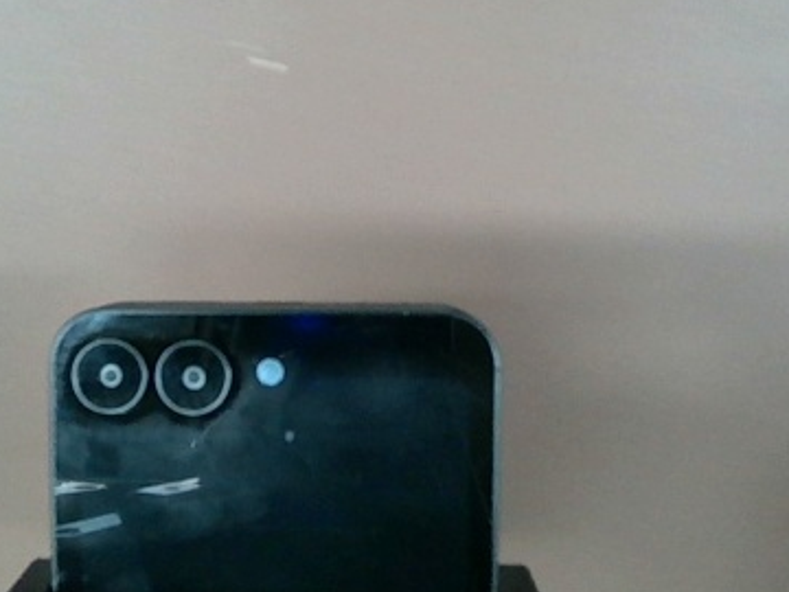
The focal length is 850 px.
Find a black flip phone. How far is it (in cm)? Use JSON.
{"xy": [277, 568], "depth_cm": 14.0}
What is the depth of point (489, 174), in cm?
28.9
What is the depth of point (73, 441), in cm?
14.0
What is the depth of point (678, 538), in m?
0.32
